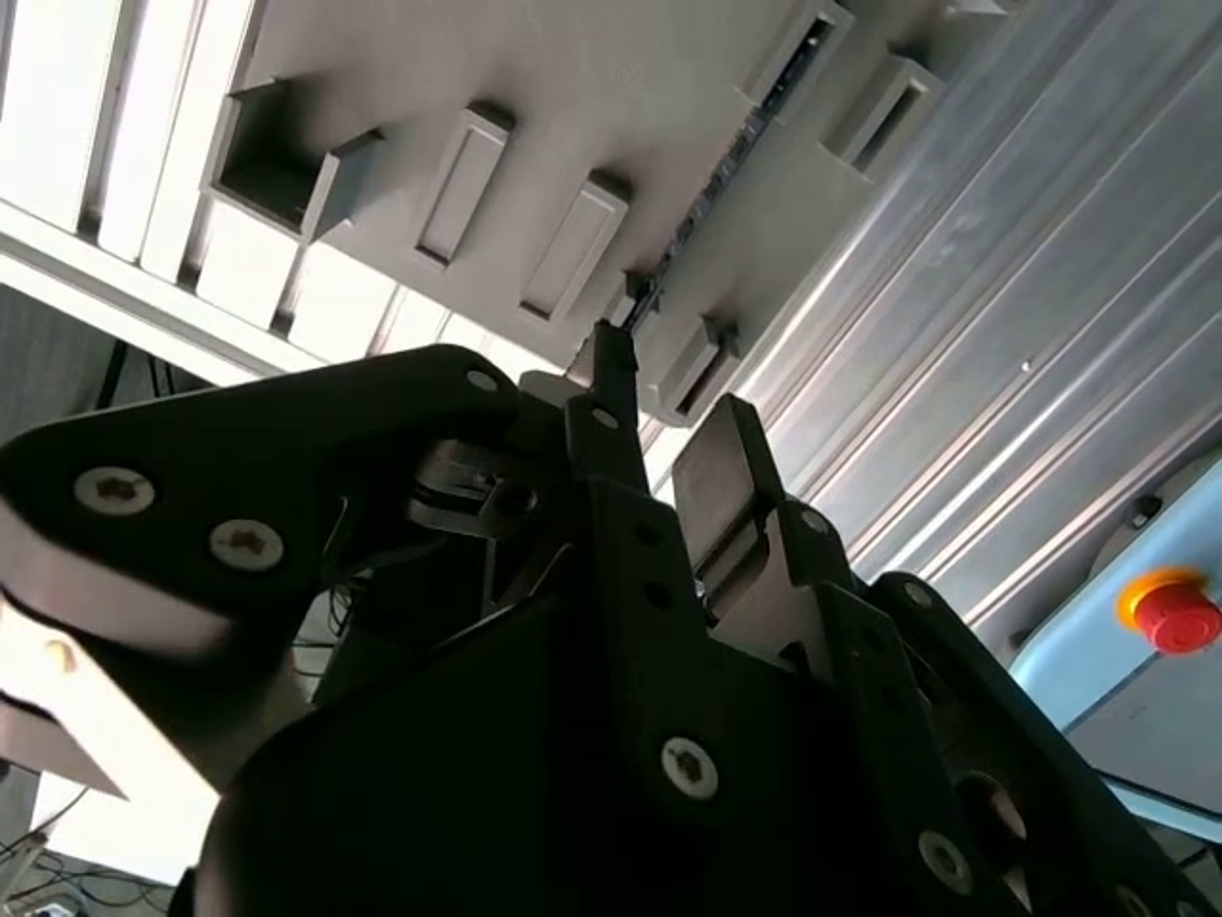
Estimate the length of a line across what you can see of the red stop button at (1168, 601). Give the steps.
Actual size ≈ 3.6 cm
Endpoints: (1168, 568), (1168, 654)
Apparent size = 654 − 568 = 86 px
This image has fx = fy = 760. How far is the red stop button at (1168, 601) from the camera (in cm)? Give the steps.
Distance = focal length × actual size ÷ apparent size = 760 × 3.6 ÷ 86 = 31.8 cm
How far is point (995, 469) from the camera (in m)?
0.337
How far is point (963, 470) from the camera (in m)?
0.339
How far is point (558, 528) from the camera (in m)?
0.104
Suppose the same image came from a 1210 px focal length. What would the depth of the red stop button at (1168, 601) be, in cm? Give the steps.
Distance = focal length × actual size ÷ apparent size = 1210 × 3.6 ÷ 86 = 50.7 cm
